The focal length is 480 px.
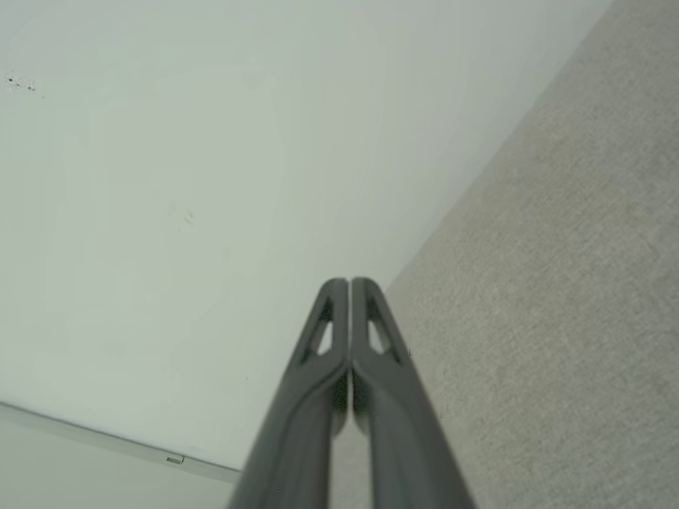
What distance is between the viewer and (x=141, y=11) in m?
0.559

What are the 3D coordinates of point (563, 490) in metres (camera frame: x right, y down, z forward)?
(0.099, 0.105, 0.205)

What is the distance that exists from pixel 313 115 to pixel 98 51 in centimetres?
27.5

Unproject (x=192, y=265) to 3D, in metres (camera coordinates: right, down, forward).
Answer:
(-0.237, 0.016, 0.766)

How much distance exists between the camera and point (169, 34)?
0.571 m

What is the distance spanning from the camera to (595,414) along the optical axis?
20.6 centimetres

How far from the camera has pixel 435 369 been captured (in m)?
0.340

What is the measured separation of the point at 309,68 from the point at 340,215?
0.206 m

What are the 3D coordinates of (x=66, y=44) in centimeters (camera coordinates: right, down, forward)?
(-33.8, -26.1, 58.7)

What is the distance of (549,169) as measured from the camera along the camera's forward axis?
32.5cm

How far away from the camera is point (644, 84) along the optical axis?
27.2cm

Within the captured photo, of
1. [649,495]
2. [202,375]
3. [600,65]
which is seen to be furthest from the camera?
[202,375]

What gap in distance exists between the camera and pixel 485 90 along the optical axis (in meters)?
0.577

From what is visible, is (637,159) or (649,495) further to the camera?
(637,159)

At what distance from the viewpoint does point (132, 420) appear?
3.379ft

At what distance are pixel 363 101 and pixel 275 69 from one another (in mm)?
115

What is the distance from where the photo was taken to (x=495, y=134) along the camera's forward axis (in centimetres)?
60.4

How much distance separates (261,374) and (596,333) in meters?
0.758

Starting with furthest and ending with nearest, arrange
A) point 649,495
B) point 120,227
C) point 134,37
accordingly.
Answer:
point 120,227 > point 134,37 > point 649,495

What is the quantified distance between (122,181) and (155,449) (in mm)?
696

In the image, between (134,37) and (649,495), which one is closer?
(649,495)

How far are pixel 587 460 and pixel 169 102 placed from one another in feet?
1.980

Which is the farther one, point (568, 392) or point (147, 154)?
point (147, 154)
